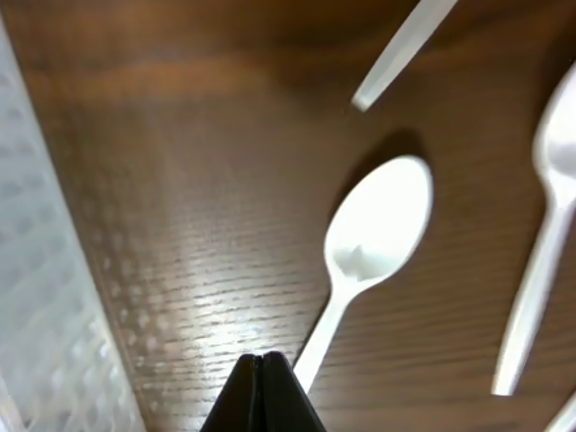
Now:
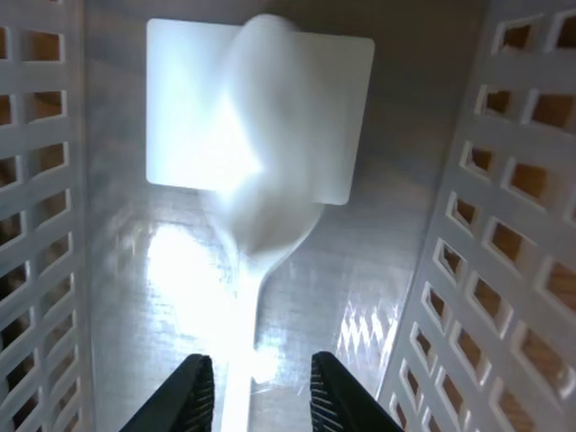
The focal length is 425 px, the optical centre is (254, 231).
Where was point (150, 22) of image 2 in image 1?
out of view
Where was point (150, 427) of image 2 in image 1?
on the gripper
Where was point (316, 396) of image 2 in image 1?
on the gripper
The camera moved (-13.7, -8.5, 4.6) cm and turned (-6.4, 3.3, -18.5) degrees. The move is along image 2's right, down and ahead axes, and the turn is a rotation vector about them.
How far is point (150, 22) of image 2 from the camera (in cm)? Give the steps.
Match in image 1: out of view, so can't triangulate
Depth ≈ 11.2 cm
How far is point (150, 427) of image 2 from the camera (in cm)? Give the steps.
Match in image 1: it moves with the camera, so can't triangulate
Depth ≈ 6.1 cm
